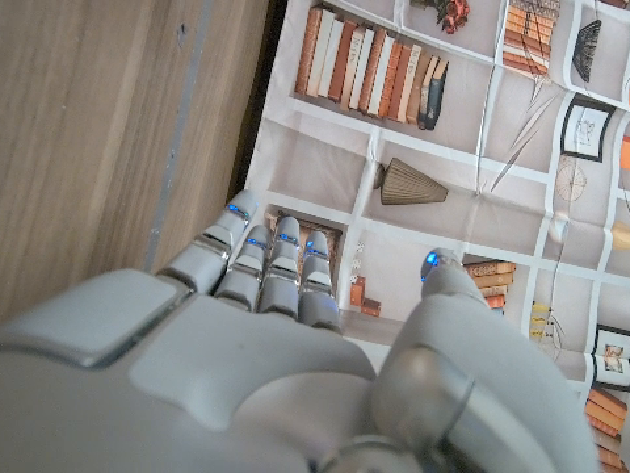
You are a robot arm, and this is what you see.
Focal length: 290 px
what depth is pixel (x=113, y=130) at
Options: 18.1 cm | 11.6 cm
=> 18.1 cm
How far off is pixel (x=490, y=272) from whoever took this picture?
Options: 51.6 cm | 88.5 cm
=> 51.6 cm
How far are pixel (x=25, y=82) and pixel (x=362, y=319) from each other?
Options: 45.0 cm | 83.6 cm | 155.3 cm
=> 45.0 cm
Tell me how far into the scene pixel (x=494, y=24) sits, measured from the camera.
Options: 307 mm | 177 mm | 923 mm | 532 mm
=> 532 mm
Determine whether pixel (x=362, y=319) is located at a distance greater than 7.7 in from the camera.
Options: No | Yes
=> Yes
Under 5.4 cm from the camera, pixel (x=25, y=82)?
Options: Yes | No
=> No
